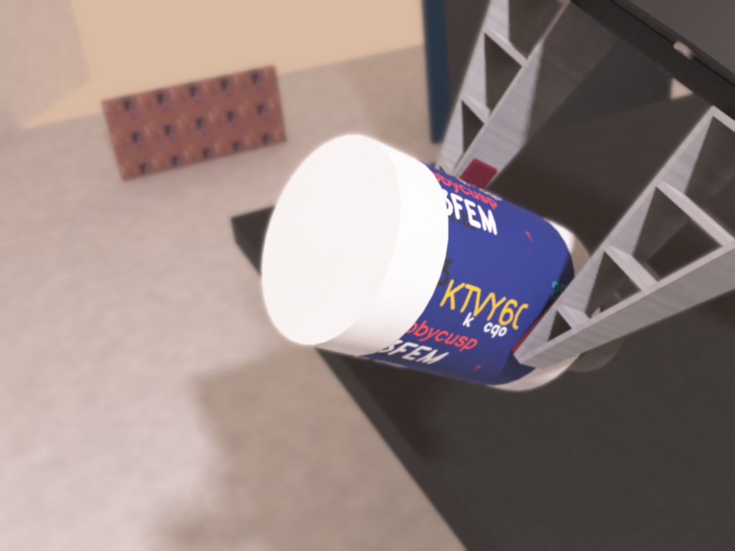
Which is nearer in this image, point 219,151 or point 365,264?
point 365,264

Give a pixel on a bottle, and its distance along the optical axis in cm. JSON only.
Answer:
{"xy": [415, 267], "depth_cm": 17.3}

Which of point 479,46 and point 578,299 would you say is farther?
point 479,46

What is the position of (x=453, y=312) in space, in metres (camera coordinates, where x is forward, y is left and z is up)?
(0.185, -0.020, -0.009)

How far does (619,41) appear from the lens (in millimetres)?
1729

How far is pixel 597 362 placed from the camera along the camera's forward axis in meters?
0.247

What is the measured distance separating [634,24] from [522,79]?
33mm

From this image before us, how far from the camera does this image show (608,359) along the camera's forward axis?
0.247 m

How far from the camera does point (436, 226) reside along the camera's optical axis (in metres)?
0.177

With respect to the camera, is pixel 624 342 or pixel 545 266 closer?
pixel 545 266

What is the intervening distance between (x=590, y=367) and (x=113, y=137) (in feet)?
10.465

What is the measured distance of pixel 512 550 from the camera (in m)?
0.373

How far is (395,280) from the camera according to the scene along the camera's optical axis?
171mm

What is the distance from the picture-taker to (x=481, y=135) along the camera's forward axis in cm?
22.4

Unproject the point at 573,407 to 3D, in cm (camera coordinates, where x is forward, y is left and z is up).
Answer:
(45.8, -11.9, -7.6)

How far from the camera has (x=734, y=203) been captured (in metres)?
0.666

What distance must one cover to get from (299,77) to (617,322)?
14.554 feet
